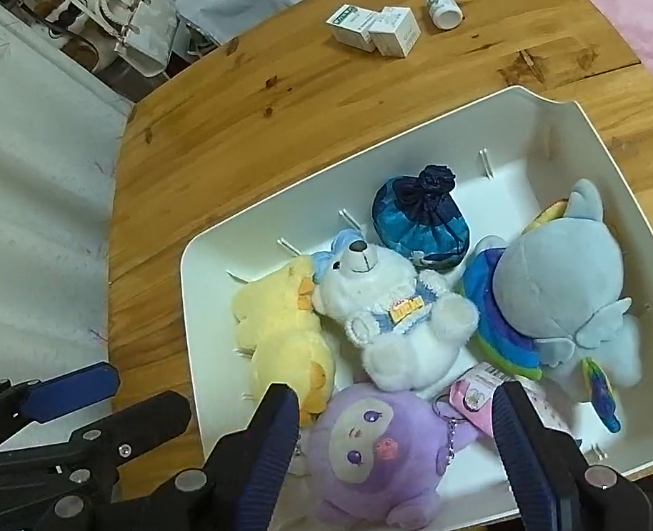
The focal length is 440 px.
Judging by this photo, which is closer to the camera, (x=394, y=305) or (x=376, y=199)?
(x=394, y=305)

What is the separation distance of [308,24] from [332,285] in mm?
395

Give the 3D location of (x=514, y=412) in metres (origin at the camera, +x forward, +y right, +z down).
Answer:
(0.093, 0.043, 0.035)

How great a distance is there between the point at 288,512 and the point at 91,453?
0.779 ft

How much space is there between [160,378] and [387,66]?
1.325 feet

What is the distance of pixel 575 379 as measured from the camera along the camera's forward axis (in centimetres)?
23.1

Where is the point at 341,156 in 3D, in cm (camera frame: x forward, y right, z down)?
(41.3, 1.2, -10.4)

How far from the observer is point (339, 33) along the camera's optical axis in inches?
17.72

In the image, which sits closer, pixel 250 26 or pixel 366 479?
pixel 366 479

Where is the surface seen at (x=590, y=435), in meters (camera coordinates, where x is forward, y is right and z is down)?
(0.238, 0.171, 0.114)

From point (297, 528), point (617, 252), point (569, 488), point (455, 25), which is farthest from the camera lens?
point (455, 25)

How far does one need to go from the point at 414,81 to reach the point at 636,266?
0.284 meters

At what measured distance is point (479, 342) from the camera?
0.280 meters

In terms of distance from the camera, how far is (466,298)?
0.922ft

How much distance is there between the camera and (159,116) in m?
0.608

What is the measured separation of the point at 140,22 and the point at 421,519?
3.486 feet

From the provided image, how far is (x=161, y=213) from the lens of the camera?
0.519 m

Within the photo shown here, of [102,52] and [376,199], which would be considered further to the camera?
[102,52]

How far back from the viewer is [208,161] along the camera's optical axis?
0.506m

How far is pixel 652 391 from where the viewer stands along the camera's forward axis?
210 millimetres

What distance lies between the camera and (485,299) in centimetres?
27.1

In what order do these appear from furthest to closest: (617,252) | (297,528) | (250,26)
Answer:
1. (250,26)
2. (297,528)
3. (617,252)

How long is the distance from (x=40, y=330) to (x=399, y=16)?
617 mm
